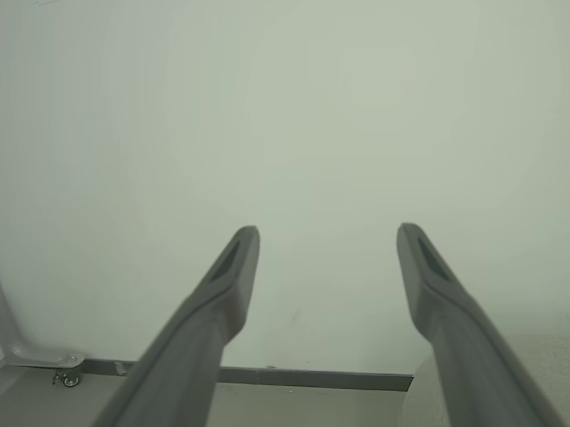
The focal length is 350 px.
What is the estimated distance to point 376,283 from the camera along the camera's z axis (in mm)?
750

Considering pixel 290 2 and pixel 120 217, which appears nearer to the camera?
pixel 290 2

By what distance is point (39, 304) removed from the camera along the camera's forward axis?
971 millimetres

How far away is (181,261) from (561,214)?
0.803 meters

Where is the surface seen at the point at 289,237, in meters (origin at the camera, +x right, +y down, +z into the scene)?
(0.011, 0.053, 0.758)

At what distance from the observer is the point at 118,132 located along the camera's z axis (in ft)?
2.525

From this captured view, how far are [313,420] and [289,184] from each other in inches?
22.12

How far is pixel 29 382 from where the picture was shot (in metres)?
0.986

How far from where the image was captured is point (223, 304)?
0.084 m

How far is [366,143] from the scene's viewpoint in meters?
0.661

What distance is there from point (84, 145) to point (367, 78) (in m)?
0.606

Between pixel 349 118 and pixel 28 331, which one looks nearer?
pixel 349 118

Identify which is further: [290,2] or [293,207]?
[293,207]

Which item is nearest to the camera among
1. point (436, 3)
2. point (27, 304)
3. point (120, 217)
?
point (436, 3)

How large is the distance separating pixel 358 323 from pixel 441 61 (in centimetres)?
55.9

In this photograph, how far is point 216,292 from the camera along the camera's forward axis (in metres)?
0.085

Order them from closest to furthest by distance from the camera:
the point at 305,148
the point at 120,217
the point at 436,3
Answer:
the point at 436,3 → the point at 305,148 → the point at 120,217

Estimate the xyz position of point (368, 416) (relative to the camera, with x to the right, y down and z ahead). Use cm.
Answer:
(20.1, 48.9, 78.3)

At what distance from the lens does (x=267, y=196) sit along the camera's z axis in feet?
2.425

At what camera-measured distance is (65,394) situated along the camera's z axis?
0.932m

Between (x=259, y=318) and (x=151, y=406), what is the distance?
81.4 cm

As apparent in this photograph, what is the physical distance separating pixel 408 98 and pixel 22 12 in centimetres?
73.8

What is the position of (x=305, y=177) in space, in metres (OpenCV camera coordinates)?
(0.041, -0.072, 0.708)
